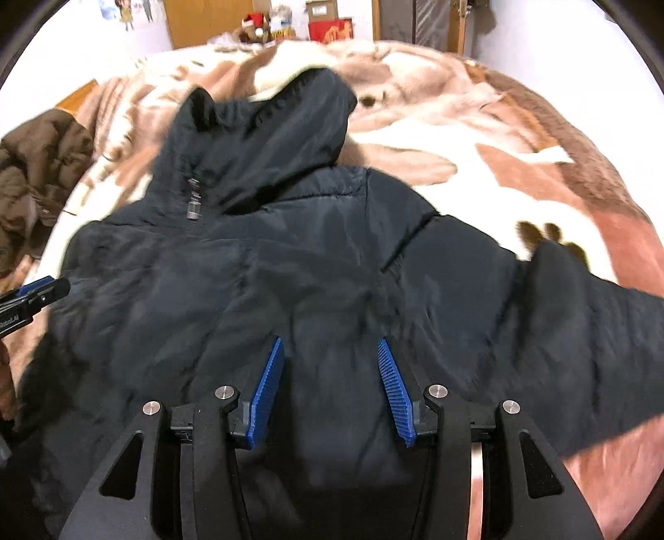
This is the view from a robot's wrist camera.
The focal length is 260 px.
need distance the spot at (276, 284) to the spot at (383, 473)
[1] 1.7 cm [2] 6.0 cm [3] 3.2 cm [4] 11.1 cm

[4] 11.1 cm

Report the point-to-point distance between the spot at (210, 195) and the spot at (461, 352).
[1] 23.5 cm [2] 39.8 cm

[1] 23.5 cm

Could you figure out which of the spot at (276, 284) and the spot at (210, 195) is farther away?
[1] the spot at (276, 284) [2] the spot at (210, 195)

[2] the spot at (210, 195)

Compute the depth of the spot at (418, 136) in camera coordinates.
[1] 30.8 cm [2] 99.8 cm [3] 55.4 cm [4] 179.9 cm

[1] 30.8 cm

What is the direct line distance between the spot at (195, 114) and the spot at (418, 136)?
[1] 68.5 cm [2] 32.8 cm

[2] 32.8 cm

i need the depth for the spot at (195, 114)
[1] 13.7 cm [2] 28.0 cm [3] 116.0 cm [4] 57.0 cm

[2] 28.0 cm

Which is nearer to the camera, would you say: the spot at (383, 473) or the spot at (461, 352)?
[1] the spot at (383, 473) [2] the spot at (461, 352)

[1] the spot at (383, 473)

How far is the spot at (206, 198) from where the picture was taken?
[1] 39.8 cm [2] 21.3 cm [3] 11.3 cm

[2] 21.3 cm

